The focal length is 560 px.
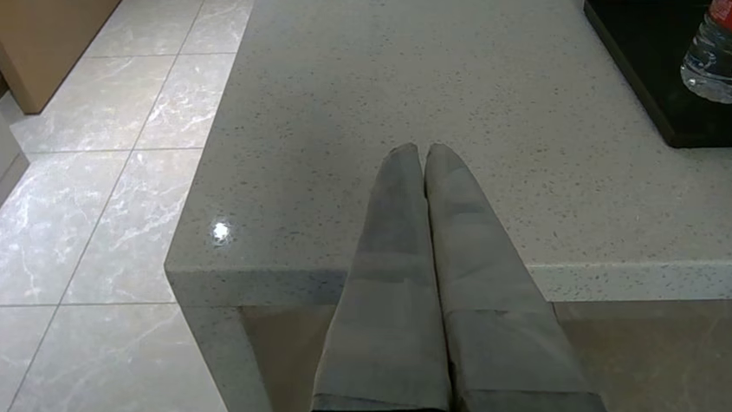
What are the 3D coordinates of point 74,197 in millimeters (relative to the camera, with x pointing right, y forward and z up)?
(-884, 1715, 27)

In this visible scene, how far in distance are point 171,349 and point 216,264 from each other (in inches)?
41.31

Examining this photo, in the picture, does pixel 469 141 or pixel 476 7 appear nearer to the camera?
pixel 469 141

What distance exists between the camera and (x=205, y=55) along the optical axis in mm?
2362

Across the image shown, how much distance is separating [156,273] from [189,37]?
1.386 m

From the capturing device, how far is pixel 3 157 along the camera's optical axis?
1.708 m

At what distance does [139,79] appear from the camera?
222.3 cm

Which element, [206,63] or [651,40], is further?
[206,63]

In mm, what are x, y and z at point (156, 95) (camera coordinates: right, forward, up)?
(-790, 2130, 417)

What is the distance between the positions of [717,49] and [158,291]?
132.3 centimetres

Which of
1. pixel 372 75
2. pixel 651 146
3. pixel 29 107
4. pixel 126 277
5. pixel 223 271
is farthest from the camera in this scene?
pixel 29 107

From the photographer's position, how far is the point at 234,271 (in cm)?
37.4

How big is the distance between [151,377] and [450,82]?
3.467ft

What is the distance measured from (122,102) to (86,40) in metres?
0.567

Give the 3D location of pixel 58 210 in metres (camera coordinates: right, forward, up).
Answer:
(-0.908, 1.671, -0.012)

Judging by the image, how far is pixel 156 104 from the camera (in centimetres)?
207.9

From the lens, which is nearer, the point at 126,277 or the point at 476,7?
the point at 476,7

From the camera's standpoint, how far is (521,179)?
0.428m

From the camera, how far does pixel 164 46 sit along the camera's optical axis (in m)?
2.424

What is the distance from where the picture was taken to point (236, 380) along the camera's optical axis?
1.477 feet

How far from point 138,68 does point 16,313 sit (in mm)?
1201

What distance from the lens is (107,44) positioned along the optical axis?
2449 millimetres

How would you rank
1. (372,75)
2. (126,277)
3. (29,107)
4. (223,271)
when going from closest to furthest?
(223,271) → (372,75) → (126,277) → (29,107)
